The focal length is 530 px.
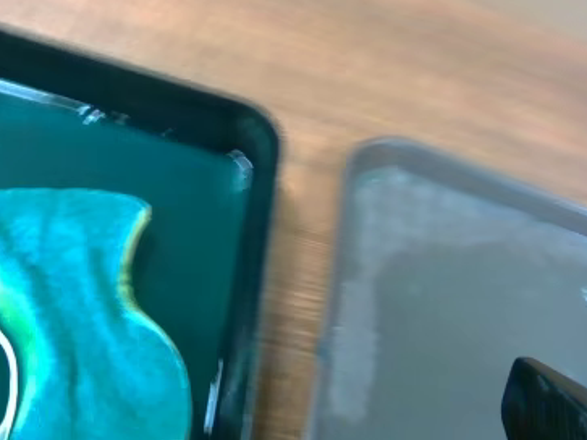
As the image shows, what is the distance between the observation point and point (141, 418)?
186 millimetres

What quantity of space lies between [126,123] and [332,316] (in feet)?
0.508

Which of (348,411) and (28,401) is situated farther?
(348,411)

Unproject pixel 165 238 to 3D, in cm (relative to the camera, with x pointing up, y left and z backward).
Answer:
(-0.9, 6.5, -26.2)

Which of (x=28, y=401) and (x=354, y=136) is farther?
(x=354, y=136)

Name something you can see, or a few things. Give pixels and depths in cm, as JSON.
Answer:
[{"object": "grey tray", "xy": [534, 313], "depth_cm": 32.3}, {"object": "teal sponge", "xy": [75, 321], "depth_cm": 19.6}]

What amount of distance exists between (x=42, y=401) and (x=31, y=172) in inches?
4.98

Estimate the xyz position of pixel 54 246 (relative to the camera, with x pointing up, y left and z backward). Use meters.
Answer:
(-0.011, 0.098, -0.207)

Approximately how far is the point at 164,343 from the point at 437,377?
146 mm

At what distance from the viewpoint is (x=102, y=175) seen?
268 mm

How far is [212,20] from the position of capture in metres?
0.380

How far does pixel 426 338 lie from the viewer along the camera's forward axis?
287 mm

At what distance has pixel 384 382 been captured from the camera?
0.265m

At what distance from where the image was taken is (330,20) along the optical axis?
0.430m

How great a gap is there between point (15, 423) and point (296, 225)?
0.174 m

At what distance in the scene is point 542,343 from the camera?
312 mm

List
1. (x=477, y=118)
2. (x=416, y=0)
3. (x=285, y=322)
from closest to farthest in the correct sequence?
(x=285, y=322) < (x=477, y=118) < (x=416, y=0)

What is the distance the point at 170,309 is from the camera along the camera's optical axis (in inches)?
9.55
